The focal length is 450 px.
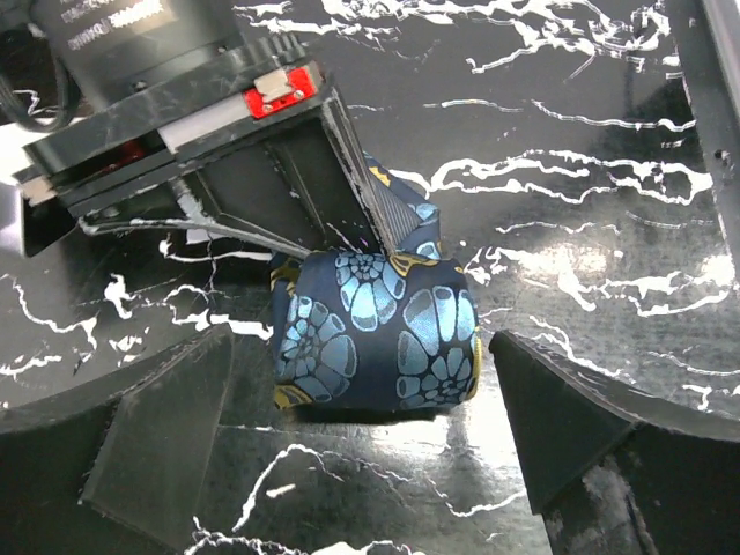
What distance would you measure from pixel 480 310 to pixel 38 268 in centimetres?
20.9

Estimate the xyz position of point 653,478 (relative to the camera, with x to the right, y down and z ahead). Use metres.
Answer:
(0.042, 0.029, 0.066)

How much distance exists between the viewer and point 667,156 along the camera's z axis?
0.771 feet

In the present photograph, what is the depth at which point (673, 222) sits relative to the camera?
220 mm

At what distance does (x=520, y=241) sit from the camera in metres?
0.216

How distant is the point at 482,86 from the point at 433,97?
0.098 ft

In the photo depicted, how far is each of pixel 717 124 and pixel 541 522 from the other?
0.844 feet

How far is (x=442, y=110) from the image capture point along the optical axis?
0.811 ft

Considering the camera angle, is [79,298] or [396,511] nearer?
[396,511]

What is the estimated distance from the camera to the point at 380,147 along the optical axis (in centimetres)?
23.8

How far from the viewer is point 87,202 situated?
0.150m

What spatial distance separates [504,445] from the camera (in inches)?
7.14

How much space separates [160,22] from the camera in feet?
0.419

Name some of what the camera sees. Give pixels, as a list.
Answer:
- dark blue tie [376, 330]

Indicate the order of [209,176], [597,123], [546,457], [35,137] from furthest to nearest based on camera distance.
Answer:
1. [597,123]
2. [35,137]
3. [209,176]
4. [546,457]

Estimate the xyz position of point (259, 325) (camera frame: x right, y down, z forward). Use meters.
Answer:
(-0.050, 0.019, 0.201)

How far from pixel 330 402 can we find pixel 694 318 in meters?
0.168

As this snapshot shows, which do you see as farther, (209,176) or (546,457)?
(209,176)
